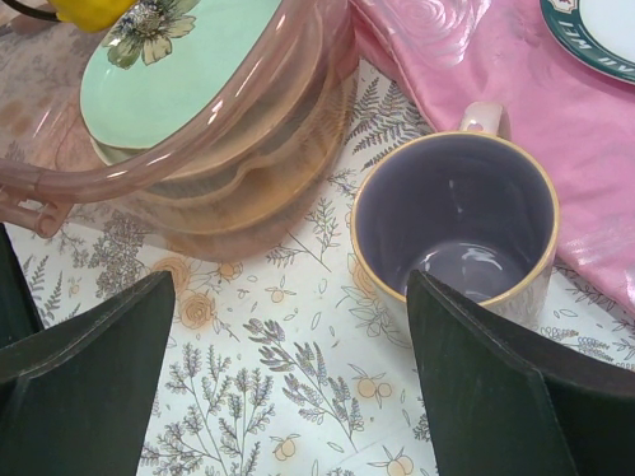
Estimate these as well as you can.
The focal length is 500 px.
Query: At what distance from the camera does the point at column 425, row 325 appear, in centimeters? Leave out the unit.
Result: 13.0
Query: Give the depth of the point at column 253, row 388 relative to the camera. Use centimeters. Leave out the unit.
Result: 32.9
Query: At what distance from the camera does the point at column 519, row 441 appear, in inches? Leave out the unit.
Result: 3.1
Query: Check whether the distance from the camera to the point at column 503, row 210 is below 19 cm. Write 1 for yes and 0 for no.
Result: 0
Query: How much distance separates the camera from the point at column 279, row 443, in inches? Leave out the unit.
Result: 12.2
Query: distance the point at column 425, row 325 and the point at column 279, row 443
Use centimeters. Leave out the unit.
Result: 21.3
